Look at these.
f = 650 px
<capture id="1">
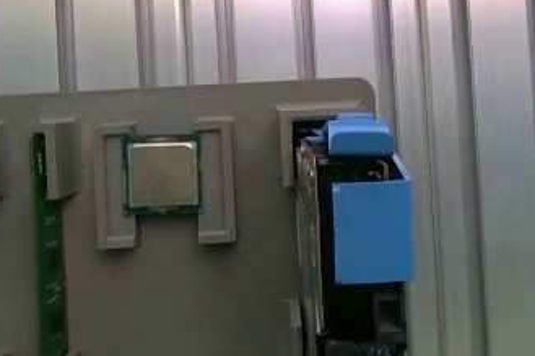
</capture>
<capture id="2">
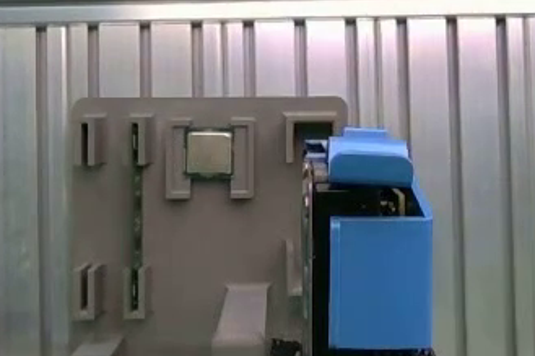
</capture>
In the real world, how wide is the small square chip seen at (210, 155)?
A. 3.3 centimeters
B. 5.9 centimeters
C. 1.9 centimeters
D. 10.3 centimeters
A.
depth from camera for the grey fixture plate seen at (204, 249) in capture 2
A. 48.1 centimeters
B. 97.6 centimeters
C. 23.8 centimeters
A.
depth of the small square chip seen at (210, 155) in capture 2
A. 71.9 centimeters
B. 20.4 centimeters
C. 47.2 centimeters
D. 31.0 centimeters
C.
